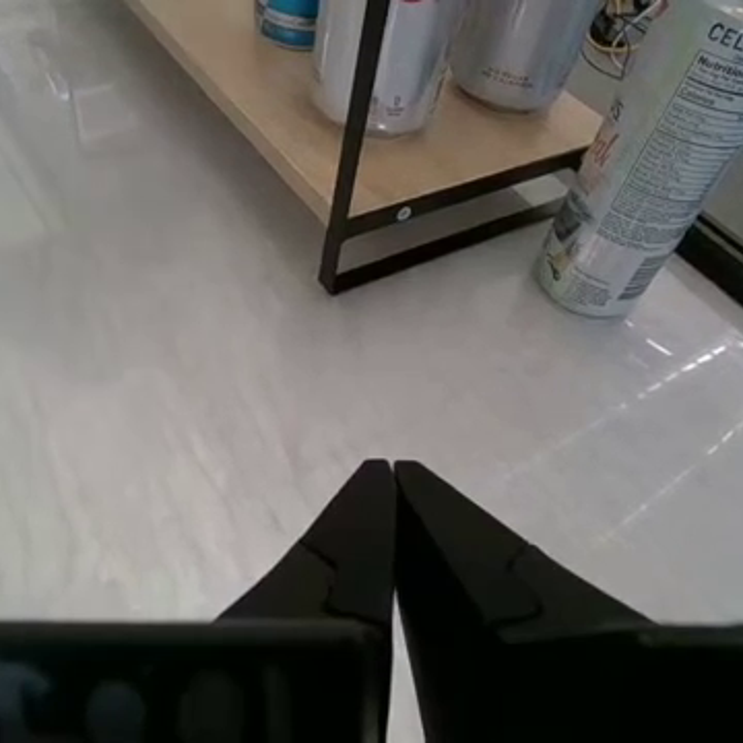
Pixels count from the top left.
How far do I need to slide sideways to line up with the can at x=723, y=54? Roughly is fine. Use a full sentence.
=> Lining my fingers up with the can at x=723, y=54 takes a sideways move of 134 mm to the right.
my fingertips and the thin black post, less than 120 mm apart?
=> no
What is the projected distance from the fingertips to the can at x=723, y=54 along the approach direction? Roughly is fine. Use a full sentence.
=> Measured along the approach axis, the fingertips are short of the can at x=723, y=54 by 174 mm.
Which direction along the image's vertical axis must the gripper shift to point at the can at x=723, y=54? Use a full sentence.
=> To be aimed dead at the can at x=723, y=54, I should move in my camera view up.
